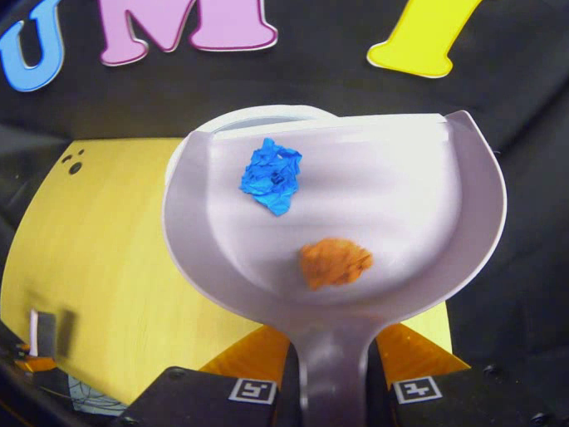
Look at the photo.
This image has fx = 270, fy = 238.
> Find the distance between the dustpan at [429, 226] and the camera.
[1] 0.026 metres
[2] 0.147 metres
[3] 0.046 metres
[4] 0.082 metres
2
> Estimate how far the orange crumpled scrap at [336, 262] lies from the blue crumpled scrap at [272, 175] in the physical scene.
[1] 0.077 metres
[2] 0.110 metres
[3] 0.037 metres
[4] 0.054 metres
1
> From the camera, how far is the orange crumpled scrap at [336, 262]?
[1] 0.357 metres
[2] 0.234 metres
[3] 0.542 metres
[4] 0.154 metres
4
> What's the length of the vector from the dustpan at [429, 226] to the surface at [269, 134]?
[1] 0.035 metres
[2] 0.132 metres
[3] 0.068 metres
2
> At what distance from the camera does the surface at [421, 150] appear?
[1] 0.038 metres
[2] 0.078 metres
[3] 0.323 metres
[4] 0.159 metres
4
